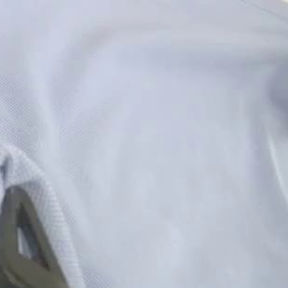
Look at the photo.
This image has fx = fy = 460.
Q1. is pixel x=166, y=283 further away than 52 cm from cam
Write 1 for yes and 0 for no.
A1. 0

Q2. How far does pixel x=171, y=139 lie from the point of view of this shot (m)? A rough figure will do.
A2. 0.27 m.

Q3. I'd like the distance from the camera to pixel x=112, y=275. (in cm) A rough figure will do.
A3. 19 cm.

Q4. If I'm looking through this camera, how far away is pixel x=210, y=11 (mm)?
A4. 348 mm.

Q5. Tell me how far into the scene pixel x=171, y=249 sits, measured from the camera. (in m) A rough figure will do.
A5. 0.23 m.

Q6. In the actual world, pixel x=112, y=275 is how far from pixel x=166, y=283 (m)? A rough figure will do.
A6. 0.04 m.

